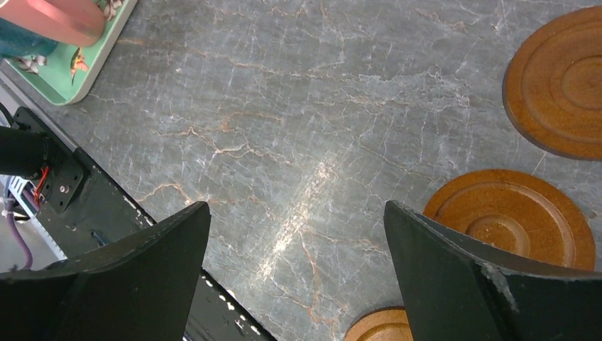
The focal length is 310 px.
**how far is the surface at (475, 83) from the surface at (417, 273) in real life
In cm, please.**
20.3 cm

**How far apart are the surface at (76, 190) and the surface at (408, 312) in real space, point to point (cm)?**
43.2 cm

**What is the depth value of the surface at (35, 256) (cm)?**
40.3 cm

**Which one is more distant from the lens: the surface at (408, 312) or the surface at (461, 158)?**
the surface at (461, 158)

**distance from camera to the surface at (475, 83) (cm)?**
24.8 cm

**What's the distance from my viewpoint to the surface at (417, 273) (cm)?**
10.9 cm

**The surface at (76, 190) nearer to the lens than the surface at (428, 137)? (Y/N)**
N

